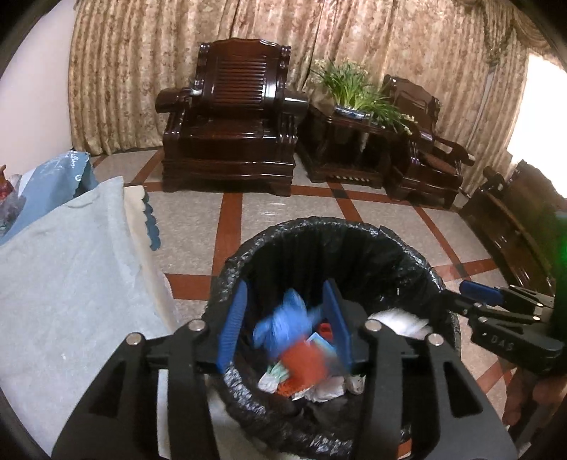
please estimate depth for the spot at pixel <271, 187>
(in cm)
129.4 cm
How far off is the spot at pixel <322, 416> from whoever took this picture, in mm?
287 mm
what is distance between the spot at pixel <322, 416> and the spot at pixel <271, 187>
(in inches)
46.7 in
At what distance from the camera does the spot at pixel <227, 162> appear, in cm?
115.1 cm
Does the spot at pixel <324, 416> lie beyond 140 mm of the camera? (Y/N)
Y
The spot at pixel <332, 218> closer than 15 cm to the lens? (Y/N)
N
